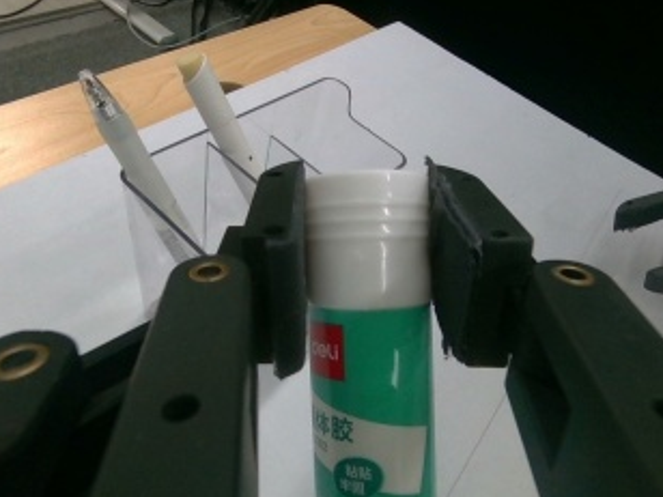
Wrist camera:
Find the depth of the spot at pixel x=586, y=483. Give it in cm.
5.7
Check whether the distance from the camera to the spot at pixel x=29, y=13 is below 70 cm. Return a boolean.
False
how far is it the spot at pixel x=399, y=351 to the spot at pixel x=494, y=424
Give it in cm.
18.6
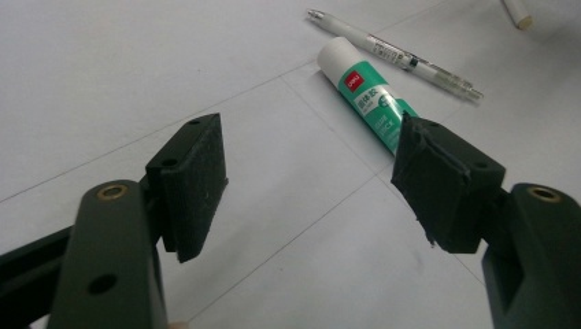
Find the depth of the spot at pixel x=37, y=39. Give it in cm.
18.2
Check whether the distance from the camera to the spot at pixel x=341, y=300 is below 9 cm. Return a boolean.
False
how far is it the spot at pixel x=341, y=300 to the spot at pixel x=104, y=129
Give it in cm.
14.8
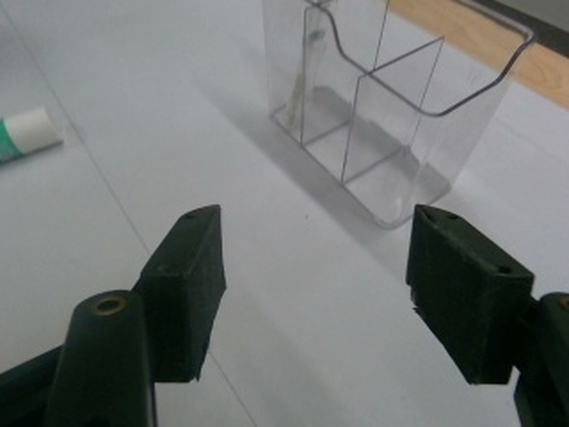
Find the depth of the spot at pixel x=530, y=134. Give it in cm.
26.8
Check whether the distance from the camera to the spot at pixel x=518, y=95 is below 67 cm. Return a boolean.
True
how far is it the spot at pixel x=16, y=242 to the spot at pixel x=518, y=95
Give it in cm.
35.7
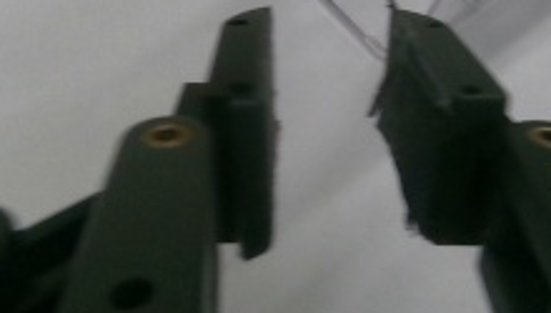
Find the depth of the spot at pixel x=376, y=68. Give it in cm.
16.3
Check whether the distance from the camera to the spot at pixel x=73, y=68 is below 20 cm. Return a boolean.
True
how far is it the spot at pixel x=146, y=171 to the spot at pixel x=361, y=53
Give it in cm.
10.7
